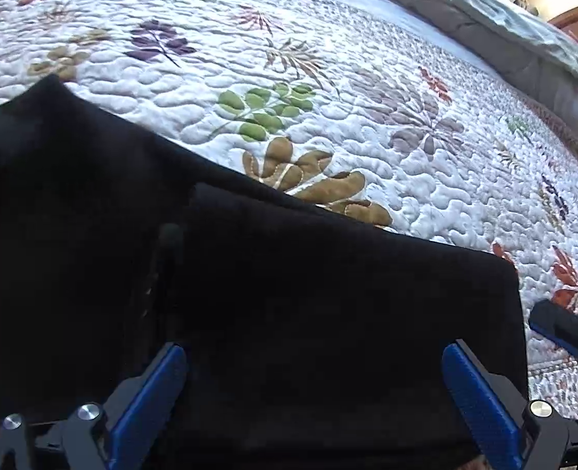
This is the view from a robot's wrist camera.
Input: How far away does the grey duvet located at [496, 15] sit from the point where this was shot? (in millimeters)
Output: 605 mm, roughly.
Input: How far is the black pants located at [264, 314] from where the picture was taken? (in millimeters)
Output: I'd estimate 132 mm.
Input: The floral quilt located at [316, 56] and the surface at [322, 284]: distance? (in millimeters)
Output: Just about 274 mm.
